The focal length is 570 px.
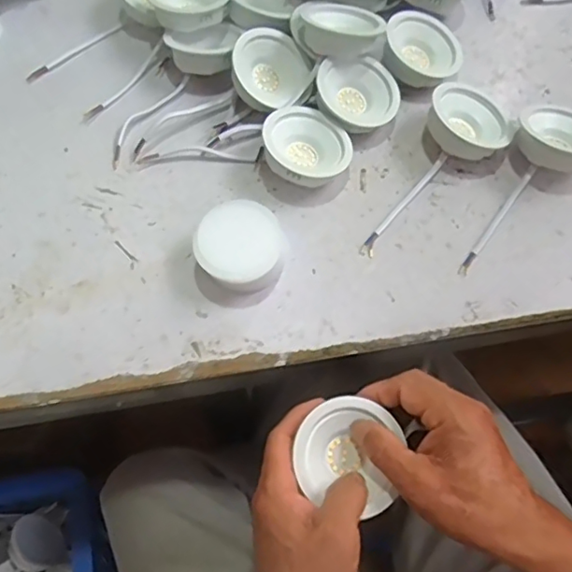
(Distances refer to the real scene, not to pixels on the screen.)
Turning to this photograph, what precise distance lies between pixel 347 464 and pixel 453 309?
136 millimetres

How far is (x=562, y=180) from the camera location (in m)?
0.458

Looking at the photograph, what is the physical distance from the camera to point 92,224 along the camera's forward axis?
0.451m

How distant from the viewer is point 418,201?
0.456 meters

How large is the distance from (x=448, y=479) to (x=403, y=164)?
0.257 meters

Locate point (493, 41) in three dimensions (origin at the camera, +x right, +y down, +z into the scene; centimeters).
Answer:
(19.2, -22.6, 53.1)

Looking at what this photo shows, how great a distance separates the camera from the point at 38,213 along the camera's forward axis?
17.95 inches

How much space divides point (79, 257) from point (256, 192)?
0.146 meters

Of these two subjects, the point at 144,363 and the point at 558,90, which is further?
the point at 558,90

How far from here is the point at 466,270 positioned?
429 mm

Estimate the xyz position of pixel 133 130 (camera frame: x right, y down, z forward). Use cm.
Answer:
(-12.9, -13.1, 48.3)

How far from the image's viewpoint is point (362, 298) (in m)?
0.423

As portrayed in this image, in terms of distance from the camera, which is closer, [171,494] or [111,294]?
[111,294]

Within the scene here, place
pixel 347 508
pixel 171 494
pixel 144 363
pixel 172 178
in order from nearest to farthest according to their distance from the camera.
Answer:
pixel 347 508 → pixel 144 363 → pixel 172 178 → pixel 171 494

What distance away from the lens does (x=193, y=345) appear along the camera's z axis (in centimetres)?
40.7

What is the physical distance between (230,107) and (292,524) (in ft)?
1.107

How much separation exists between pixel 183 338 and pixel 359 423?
13.7 cm

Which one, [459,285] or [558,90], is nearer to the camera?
[459,285]

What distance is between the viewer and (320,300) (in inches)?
16.62

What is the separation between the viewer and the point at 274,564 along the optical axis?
1.031 ft

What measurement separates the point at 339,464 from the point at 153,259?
7.97 inches

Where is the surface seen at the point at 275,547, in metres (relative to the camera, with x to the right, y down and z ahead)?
(-0.006, 0.144, 0.316)

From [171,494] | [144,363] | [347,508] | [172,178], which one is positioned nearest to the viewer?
[347,508]
